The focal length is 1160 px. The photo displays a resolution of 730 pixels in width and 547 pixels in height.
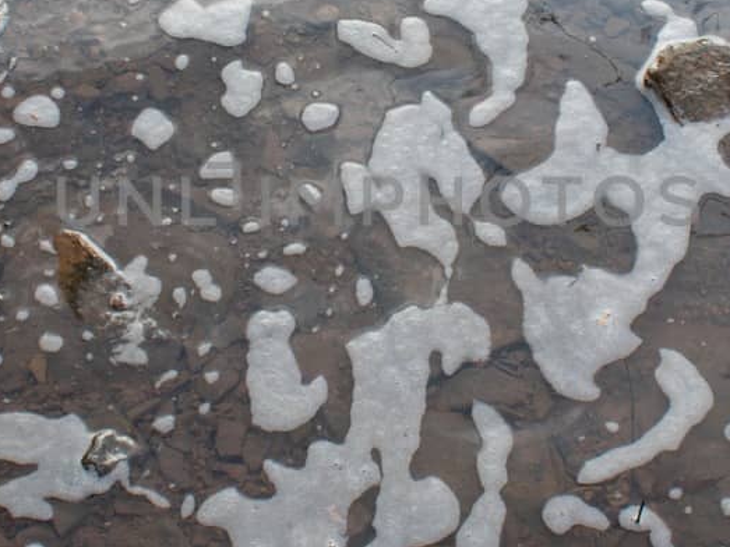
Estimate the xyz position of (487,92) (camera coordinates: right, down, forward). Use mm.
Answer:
(373, -552, 3493)

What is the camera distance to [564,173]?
132 inches

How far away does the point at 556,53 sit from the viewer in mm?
3582

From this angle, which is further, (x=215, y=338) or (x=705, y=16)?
(x=705, y=16)

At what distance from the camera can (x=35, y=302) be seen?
3.03 m

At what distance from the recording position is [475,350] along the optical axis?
9.95ft

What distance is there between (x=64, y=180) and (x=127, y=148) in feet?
0.66

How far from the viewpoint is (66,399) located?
2893mm

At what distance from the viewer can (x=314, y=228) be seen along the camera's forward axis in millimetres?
3195

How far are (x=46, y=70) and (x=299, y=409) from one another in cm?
134

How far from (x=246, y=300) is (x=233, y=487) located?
1.68 feet

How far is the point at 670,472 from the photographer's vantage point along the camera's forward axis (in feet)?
9.25

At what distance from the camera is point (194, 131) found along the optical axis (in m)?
3.35

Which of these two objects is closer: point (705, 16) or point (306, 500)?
point (306, 500)

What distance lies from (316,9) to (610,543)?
1.86m

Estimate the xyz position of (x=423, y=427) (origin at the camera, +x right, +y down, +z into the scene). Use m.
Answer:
(0.15, 0.38, 2.91)

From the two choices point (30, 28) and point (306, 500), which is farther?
point (30, 28)

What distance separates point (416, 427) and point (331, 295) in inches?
17.1

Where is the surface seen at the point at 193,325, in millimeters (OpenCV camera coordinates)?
(-442, 131, 3010)

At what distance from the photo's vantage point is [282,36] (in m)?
3.56

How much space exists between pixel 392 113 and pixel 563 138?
0.51m
